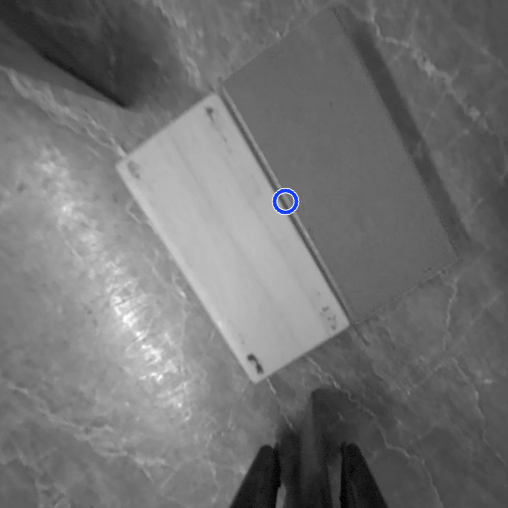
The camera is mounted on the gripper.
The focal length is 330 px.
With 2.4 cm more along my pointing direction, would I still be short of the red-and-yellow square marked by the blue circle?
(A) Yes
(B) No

(B)

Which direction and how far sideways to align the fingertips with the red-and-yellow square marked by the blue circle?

left by 0.4 cm

